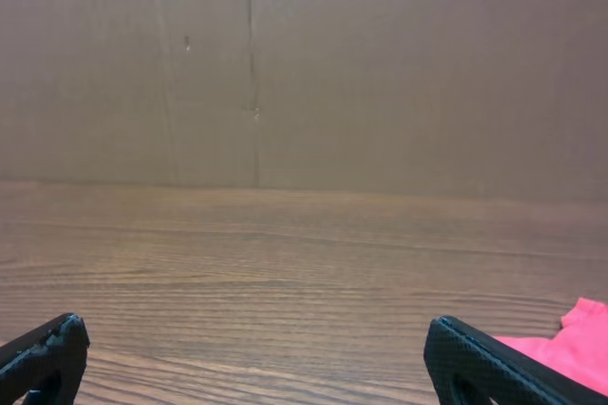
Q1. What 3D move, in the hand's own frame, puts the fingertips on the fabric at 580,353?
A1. 27.1 cm to the right, 17.1 cm down and 15.3 cm forward.

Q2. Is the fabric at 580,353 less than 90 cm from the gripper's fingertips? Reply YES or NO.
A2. YES.

